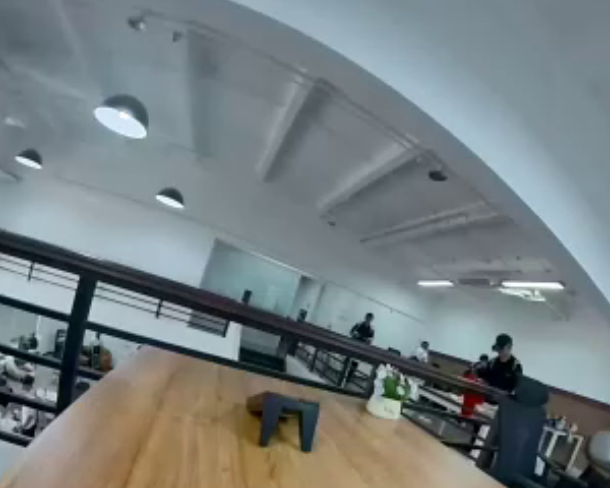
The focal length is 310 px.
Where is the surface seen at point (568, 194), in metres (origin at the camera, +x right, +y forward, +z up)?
(2.024, 2.033, 0.568)

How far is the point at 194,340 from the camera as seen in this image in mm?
4860

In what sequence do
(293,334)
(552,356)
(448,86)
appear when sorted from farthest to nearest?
(552,356) → (448,86) → (293,334)

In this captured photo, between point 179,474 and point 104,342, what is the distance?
5.066 m

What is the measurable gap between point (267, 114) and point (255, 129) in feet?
1.644

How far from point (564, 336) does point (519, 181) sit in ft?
13.043

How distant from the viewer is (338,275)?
631.8cm

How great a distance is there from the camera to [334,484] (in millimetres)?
418

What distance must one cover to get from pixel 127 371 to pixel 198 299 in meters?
0.493

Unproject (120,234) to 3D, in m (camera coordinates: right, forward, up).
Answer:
(-3.284, 5.509, 0.331)

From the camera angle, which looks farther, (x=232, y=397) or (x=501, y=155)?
(x=501, y=155)

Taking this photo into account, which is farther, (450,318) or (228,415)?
(450,318)

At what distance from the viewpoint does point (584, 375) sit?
325.2cm

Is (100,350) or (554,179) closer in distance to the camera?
(554,179)

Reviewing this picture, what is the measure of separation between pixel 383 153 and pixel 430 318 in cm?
346.6

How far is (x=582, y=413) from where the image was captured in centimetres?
294.8

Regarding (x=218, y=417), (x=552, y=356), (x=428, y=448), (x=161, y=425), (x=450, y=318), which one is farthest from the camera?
(x=450, y=318)

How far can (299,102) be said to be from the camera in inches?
152.65

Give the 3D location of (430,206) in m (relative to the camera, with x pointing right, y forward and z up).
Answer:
(1.878, 4.671, 0.657)

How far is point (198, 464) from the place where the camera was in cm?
39.0

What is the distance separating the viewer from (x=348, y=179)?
5.272 m

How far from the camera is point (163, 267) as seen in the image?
18.384 ft

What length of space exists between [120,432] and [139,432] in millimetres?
32
